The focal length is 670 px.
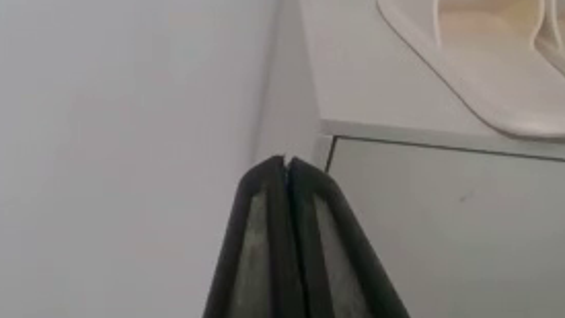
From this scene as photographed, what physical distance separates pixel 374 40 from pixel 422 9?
0.121 feet

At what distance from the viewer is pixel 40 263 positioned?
843mm

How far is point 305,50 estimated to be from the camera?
0.462 m

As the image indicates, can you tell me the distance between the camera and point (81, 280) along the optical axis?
0.865 m

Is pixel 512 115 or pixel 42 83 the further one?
pixel 42 83

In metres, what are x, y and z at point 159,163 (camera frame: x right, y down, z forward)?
(-0.144, 0.006, 0.768)

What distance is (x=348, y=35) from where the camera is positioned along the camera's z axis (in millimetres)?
483

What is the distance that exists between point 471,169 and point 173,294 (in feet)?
1.882

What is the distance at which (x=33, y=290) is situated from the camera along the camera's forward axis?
2.861 ft

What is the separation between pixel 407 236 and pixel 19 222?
546 mm

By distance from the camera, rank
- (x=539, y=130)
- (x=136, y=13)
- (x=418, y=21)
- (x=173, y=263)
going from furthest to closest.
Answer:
1. (x=173, y=263)
2. (x=136, y=13)
3. (x=418, y=21)
4. (x=539, y=130)

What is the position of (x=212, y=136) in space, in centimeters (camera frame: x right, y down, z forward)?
(-8.1, -2.4, 75.4)

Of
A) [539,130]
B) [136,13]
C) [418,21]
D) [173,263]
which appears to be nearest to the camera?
[539,130]

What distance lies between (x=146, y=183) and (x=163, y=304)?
0.210 meters

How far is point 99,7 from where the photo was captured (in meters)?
0.663

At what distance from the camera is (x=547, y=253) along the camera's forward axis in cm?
46.3

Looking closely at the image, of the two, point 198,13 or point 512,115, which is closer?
point 512,115

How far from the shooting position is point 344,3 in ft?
1.754

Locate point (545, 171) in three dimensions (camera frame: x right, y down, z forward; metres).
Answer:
(0.158, 0.008, 0.419)

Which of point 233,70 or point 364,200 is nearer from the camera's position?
point 364,200

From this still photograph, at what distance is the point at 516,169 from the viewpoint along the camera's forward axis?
41.6 centimetres

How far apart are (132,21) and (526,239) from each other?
0.427 m

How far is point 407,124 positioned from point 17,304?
69.3cm
